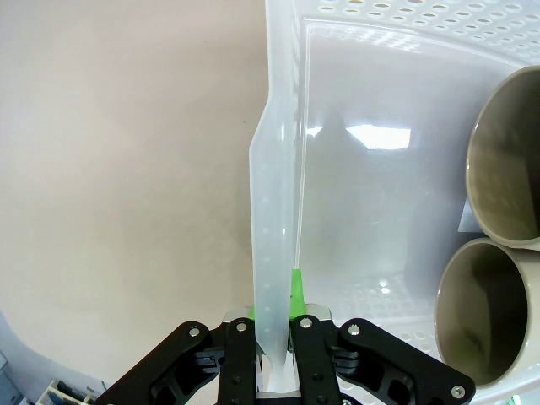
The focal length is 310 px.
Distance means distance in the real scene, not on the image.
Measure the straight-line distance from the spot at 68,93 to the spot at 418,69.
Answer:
roughly 232 mm
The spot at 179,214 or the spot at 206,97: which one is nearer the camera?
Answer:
the spot at 206,97
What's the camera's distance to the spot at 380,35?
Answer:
roughly 143 mm
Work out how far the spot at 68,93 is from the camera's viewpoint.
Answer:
roughly 176 mm
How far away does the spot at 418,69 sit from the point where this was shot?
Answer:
roughly 149 mm
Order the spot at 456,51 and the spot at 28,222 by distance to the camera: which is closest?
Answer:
the spot at 456,51
